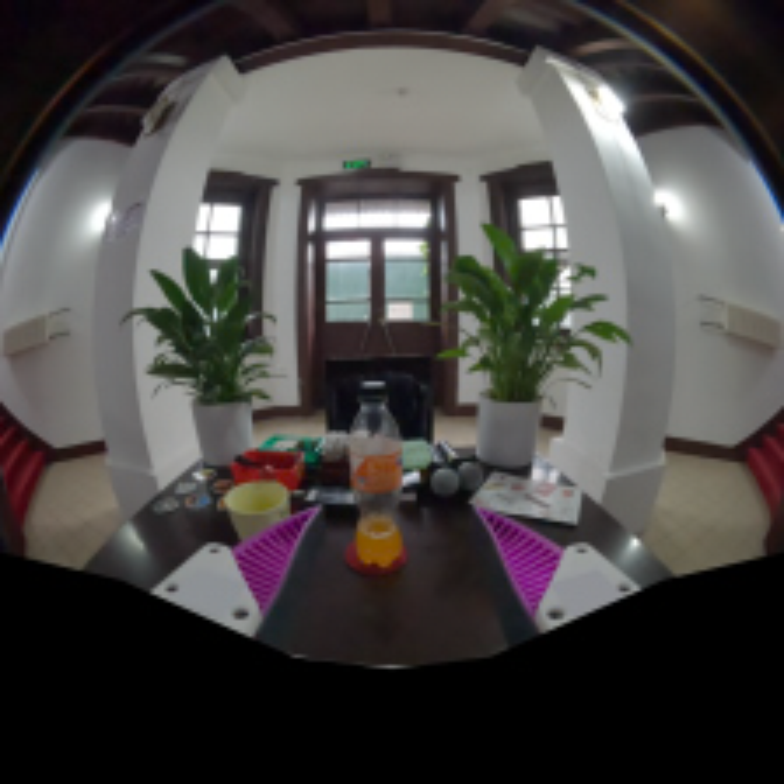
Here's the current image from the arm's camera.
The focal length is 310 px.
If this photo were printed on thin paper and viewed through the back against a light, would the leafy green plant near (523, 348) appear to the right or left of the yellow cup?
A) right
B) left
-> B)
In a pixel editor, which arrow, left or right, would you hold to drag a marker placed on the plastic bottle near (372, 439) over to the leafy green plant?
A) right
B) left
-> A)
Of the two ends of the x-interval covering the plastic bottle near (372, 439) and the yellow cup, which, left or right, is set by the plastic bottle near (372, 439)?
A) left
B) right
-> B)
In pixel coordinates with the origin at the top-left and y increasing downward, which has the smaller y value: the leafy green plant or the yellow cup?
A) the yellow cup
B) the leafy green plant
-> B)
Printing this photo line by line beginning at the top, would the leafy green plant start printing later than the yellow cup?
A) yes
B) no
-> B)
